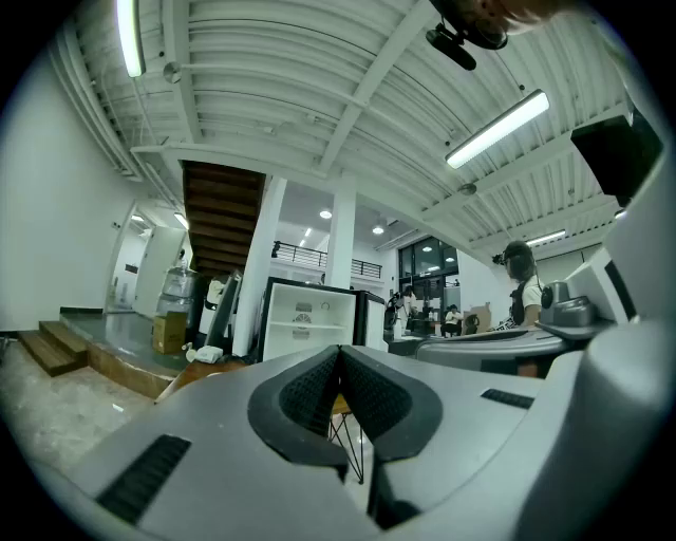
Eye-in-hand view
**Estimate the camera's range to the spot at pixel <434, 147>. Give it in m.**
1.808 meters

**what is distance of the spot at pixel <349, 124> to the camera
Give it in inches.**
61.4 inches

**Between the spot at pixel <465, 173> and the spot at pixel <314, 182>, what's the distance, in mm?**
2636 millimeters

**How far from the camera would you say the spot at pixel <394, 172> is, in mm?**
2476 millimeters

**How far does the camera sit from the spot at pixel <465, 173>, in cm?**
210.9 centimeters

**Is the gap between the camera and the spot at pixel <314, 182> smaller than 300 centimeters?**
yes

